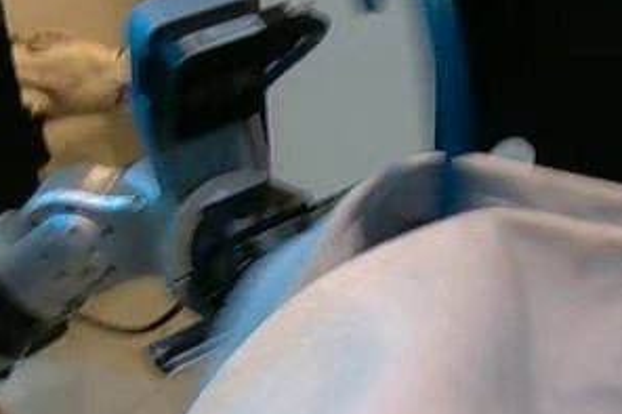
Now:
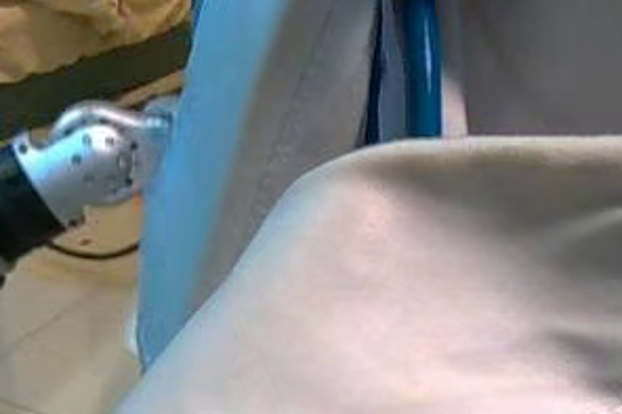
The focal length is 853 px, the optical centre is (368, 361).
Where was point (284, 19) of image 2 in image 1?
moved
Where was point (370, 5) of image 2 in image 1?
moved
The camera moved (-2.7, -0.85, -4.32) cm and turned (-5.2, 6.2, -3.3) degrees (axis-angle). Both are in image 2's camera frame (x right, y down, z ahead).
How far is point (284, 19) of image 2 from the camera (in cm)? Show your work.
Match in image 1: it moved, so can't triangulate
Depth ~ 12.1 cm
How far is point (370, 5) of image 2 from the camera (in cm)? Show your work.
Match in image 1: it moved, so can't triangulate
Depth ~ 11.9 cm
